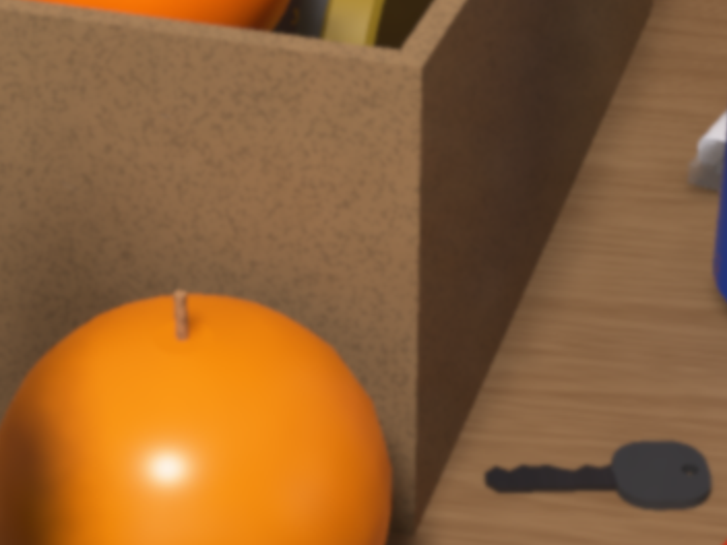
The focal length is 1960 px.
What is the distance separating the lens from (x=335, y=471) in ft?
1.24

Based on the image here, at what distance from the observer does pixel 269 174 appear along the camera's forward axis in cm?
41.2

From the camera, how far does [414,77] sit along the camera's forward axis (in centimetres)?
38.9

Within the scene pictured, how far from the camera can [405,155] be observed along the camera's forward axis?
1.310ft

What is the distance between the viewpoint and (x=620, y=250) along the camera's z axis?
55.7 cm

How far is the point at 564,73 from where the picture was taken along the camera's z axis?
0.54 m

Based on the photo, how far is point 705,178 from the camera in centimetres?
58.0
